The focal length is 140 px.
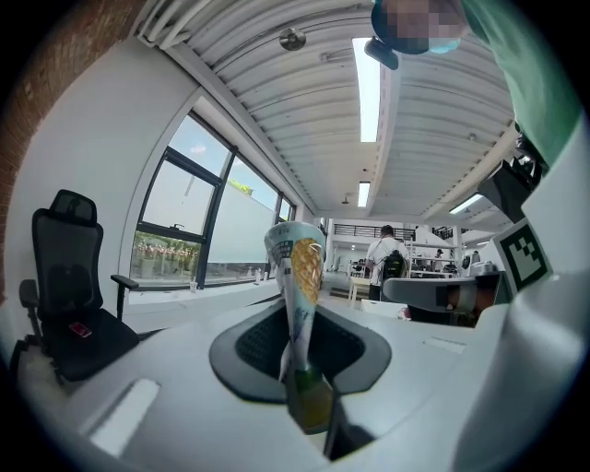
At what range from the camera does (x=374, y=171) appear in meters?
2.404

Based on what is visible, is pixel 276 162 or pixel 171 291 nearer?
pixel 171 291

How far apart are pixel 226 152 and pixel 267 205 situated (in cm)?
142.5

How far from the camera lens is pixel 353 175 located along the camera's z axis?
271.7 cm

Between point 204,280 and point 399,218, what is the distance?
5.360 metres

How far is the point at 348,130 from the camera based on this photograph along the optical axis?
5.400 feet

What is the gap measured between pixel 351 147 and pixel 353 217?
2782mm

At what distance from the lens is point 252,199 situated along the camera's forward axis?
100.17 inches

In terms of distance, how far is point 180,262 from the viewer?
4.616 feet

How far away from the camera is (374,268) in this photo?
167.1cm

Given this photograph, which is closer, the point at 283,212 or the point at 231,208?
the point at 231,208

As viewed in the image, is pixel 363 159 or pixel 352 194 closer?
pixel 363 159

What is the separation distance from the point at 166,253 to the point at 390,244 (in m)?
2.708

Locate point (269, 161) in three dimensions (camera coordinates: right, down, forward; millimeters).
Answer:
(-437, -1310, 2345)

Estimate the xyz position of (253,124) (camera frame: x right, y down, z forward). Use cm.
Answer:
(-59.0, -158.4, 168.0)

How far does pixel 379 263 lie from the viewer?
1.614 metres

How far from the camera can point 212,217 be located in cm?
171.2

